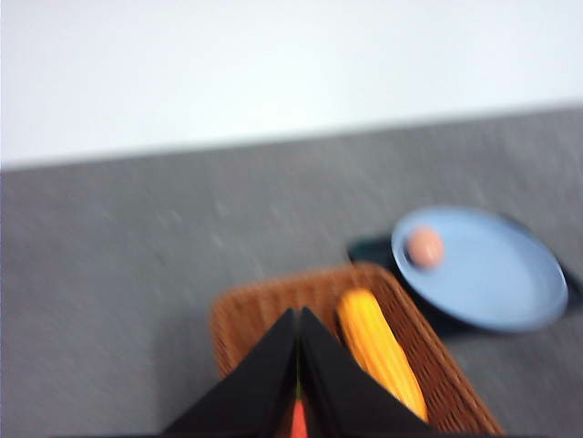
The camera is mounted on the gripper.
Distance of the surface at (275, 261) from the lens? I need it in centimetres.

Around 55.3cm.

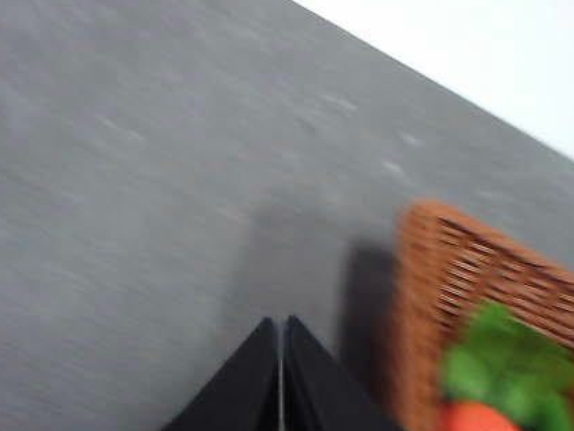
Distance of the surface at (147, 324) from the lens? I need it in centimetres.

Around 27.6cm.

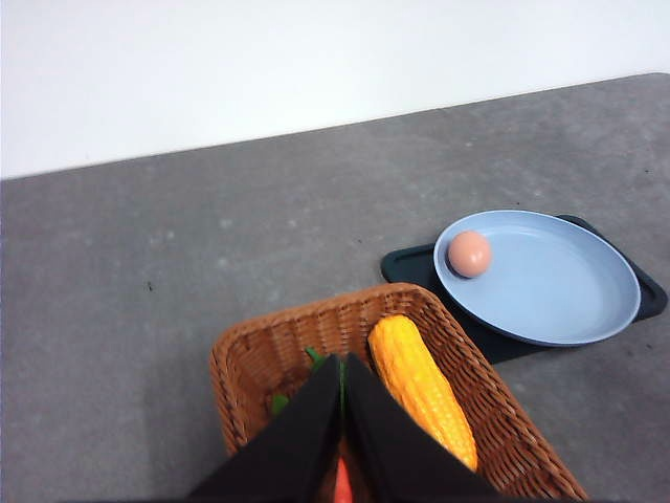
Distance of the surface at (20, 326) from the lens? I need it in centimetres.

Around 46.7cm.

